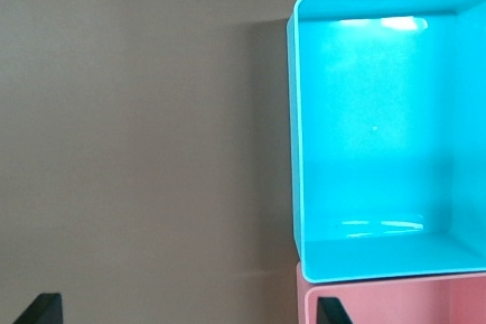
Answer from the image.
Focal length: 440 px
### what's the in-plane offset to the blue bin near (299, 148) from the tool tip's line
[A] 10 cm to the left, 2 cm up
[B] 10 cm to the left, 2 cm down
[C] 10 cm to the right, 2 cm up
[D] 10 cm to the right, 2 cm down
[C] 10 cm to the right, 2 cm up

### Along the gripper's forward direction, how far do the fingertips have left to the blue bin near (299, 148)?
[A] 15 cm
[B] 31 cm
[B] 31 cm

